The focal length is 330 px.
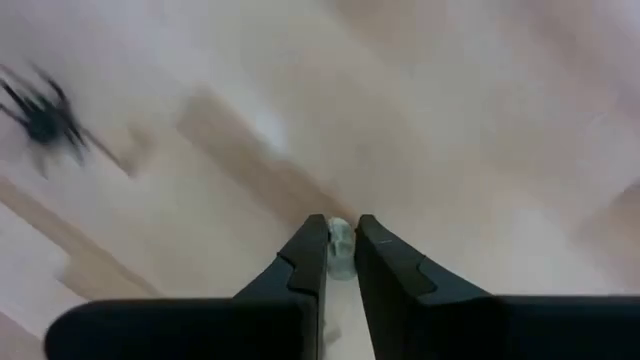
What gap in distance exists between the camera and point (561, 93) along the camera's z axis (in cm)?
10.0

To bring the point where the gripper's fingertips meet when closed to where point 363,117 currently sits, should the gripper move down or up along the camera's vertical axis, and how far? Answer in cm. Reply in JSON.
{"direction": "up", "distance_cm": 3.8}

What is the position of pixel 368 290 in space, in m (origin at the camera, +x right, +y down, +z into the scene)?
(0.014, 0.031, 0.089)

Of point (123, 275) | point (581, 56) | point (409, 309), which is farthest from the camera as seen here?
point (123, 275)

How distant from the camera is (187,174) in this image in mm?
115

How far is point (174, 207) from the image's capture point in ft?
0.39

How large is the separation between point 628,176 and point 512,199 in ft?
0.12

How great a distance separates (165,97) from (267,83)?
1.40 inches

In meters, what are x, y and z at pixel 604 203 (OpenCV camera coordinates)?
(0.095, 0.009, 0.107)

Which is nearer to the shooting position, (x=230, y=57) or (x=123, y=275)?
(x=230, y=57)

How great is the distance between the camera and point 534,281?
0.12 meters

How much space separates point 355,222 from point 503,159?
0.05 metres

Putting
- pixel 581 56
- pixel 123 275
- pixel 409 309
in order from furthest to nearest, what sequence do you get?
pixel 123 275, pixel 581 56, pixel 409 309

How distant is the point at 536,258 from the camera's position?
0.11 meters

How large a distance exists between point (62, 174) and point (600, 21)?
18.5 cm

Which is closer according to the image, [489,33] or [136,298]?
[489,33]

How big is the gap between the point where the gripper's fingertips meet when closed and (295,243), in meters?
0.03

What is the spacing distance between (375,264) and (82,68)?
0.12 m

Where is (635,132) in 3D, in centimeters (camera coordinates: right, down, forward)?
(10.0, -1.4, 10.1)

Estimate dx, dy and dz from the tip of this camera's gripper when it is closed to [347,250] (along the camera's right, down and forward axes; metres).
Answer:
(0.000, 0.007, 0.003)

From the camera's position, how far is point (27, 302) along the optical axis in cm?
13.2

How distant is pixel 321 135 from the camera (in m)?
0.11

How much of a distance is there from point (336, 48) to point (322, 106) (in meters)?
0.02

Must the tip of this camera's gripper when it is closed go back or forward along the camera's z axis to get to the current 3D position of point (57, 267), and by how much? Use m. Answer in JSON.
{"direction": "forward", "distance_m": 0.019}

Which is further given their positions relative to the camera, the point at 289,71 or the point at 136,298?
the point at 136,298

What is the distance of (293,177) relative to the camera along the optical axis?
0.11m

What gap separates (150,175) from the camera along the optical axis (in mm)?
116
